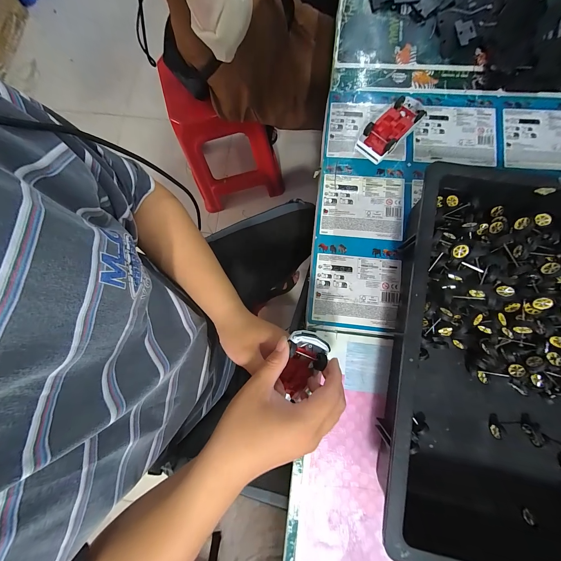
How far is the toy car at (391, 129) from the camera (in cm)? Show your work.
Opposite edges: (362, 154), (416, 100)
Real span ≈ 12.9 cm
Span in the image = √((416 − 362)² + (154 − 100)²) = 76 px
Focal length ≈ 240 px
Distance from the camera = focal length × real span ÷ span in the image = 240 × 12.9 ÷ 76 = 40.7 cm
